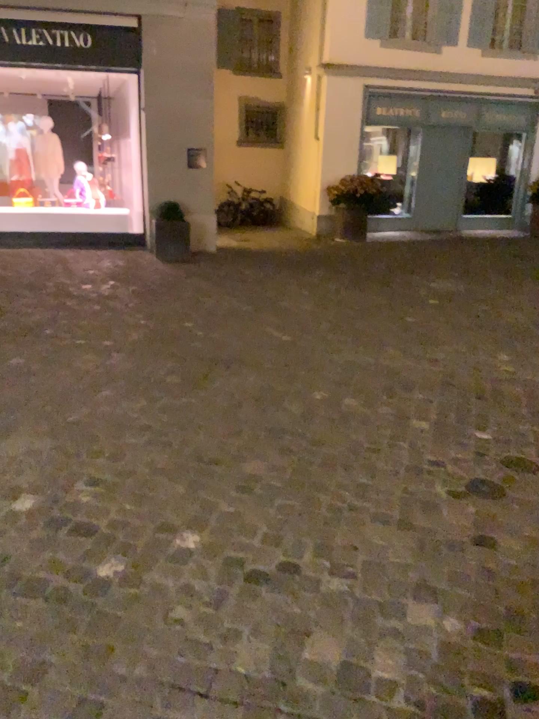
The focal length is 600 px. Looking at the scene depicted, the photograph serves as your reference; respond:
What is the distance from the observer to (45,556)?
218 centimetres

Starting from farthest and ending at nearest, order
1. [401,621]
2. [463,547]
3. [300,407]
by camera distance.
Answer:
[300,407] → [463,547] → [401,621]

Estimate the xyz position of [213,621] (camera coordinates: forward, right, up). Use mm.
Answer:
(1917, -175, -858)

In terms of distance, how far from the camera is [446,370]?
13.6ft

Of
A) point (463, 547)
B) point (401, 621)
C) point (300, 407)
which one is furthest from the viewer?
point (300, 407)

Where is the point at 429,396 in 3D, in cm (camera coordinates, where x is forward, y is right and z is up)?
(372, 100, -27)

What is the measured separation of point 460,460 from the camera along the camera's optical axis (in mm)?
2926

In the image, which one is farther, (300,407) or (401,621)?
(300,407)

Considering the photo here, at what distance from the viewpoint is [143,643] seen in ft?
5.99

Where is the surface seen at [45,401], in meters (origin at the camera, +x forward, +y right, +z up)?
(3.49, -1.30, -0.29)

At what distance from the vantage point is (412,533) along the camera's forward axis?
235 cm

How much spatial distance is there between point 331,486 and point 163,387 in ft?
4.85

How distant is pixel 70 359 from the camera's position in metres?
4.22

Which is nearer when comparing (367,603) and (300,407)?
(367,603)

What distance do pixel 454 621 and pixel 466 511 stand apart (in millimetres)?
653

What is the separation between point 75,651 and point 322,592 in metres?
0.80

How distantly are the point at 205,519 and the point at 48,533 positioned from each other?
60 centimetres

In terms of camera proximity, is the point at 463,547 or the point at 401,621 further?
the point at 463,547

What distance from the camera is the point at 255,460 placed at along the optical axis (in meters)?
2.89

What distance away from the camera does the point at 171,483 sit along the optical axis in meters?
2.66

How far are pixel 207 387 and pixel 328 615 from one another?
6.65 ft

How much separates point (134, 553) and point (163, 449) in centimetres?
80

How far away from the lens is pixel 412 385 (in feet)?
12.8
